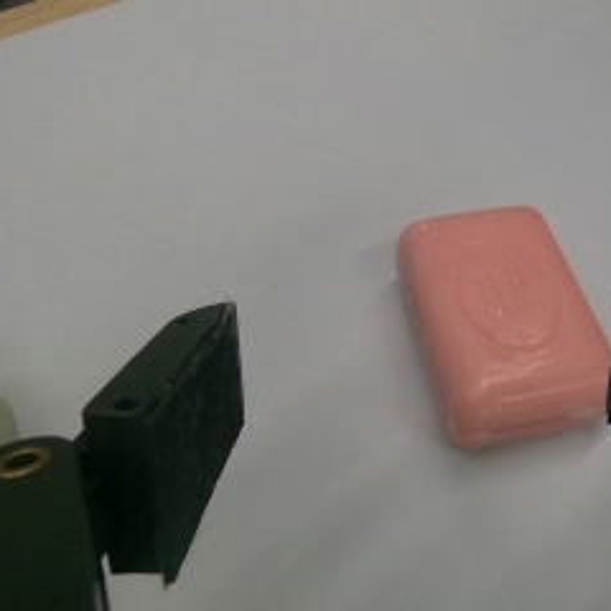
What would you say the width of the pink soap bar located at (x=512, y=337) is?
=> That'd be about 5.0 centimetres.
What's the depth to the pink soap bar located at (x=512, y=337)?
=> Somewhere near 16.2 centimetres.
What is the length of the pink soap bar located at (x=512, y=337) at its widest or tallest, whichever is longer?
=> Best guess, 7.6 centimetres.
